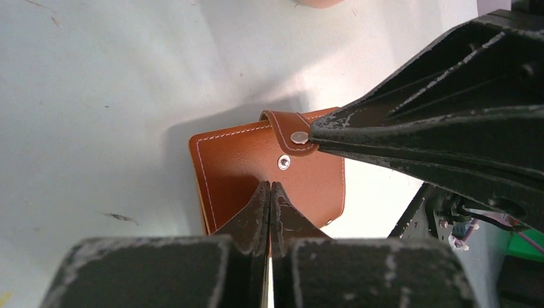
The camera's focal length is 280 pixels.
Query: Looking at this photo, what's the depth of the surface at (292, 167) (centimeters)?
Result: About 16 centimeters from the camera.
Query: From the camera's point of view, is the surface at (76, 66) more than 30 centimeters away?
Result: no
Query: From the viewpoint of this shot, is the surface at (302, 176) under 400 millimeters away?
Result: yes
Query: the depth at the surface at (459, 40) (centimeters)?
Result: Around 11 centimeters.
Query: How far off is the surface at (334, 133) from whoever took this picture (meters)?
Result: Looks like 0.12 meters.
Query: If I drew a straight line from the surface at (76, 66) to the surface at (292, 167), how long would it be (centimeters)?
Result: It comes to 11 centimeters.
